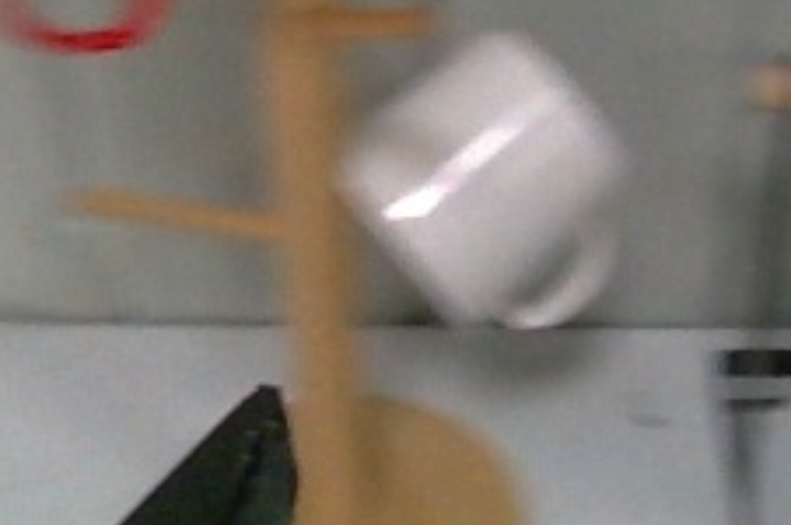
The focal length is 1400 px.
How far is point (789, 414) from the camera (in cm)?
52.6
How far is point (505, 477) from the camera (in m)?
0.487
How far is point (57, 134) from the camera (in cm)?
49.2
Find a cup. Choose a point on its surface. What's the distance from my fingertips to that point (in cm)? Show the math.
Where the fingertips would meet: pixel (643, 407), depth ≈ 10.2 cm
Cup: pixel (488, 176), depth ≈ 39.7 cm
Forward = object depth − fingertip depth = 39.7 − 10.2 = 29.5 cm
Right of the fingertips ≈ -1.8 cm
Down from the fingertips ≈ -0.3 cm
Straight-line distance = √(forward² + right² + down²) = √(29.5² + (-1.8)² + (-0.3)²) = 29.6 cm
